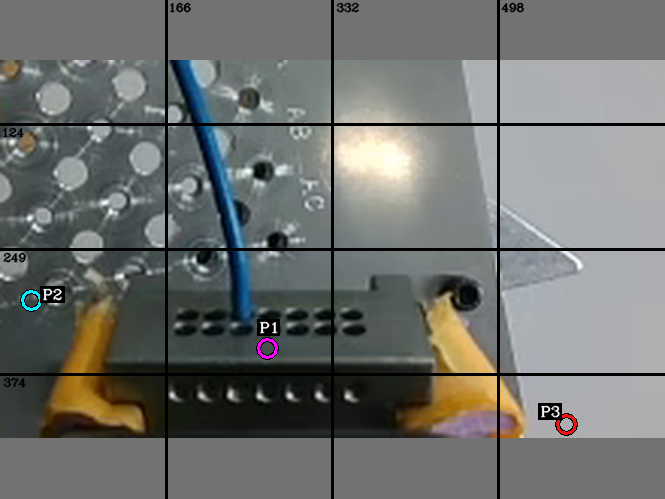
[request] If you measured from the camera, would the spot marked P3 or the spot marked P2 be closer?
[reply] The spot marked P2
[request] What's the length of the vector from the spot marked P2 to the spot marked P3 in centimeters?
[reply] 17.7 centimeters
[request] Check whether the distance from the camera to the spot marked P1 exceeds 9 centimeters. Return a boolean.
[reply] True
